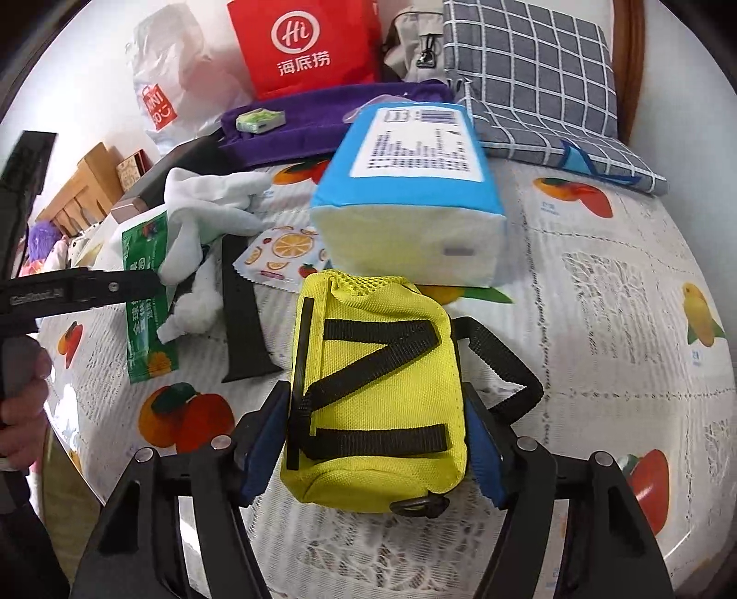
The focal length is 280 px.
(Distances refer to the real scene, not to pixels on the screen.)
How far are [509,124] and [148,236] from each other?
364mm

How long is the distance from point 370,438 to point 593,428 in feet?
0.36

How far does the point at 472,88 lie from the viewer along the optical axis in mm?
261

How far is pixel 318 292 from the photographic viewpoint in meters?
0.13

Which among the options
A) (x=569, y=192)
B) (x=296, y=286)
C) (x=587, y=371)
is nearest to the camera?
(x=587, y=371)

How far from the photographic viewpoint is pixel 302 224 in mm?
203

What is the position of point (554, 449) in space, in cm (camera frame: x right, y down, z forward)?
(8.2, 6.2, 9.9)

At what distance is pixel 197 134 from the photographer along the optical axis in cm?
38.2

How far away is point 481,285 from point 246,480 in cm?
14.2

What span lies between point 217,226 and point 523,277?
0.21 m

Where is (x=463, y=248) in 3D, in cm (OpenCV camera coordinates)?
(4.2, -3.1, 12.7)

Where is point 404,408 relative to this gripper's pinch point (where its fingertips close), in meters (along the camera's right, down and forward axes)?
(0.010, 0.000, -0.024)

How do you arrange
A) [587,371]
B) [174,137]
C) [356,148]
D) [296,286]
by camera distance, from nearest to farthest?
[587,371]
[356,148]
[296,286]
[174,137]

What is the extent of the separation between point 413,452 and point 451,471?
0.62 inches

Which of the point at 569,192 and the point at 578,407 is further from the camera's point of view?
the point at 569,192

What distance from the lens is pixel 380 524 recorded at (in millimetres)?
96

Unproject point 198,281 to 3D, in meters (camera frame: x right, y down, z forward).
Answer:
(-0.116, -0.021, 0.162)

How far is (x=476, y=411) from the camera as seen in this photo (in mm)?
89

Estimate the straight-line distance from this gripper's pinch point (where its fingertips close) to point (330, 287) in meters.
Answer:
0.05

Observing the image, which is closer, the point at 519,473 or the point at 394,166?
the point at 519,473

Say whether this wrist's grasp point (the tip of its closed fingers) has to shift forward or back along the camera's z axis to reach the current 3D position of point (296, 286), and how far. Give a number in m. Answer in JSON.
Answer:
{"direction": "forward", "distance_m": 0.037}

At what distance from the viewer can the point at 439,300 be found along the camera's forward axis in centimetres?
14.9

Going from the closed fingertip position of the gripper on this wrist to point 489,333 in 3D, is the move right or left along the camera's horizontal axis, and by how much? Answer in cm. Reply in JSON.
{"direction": "right", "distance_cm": 5.1}

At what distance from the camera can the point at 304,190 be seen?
0.754ft

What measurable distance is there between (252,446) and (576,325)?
0.16m

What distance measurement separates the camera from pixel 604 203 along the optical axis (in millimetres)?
185

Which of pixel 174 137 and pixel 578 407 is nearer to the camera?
pixel 578 407
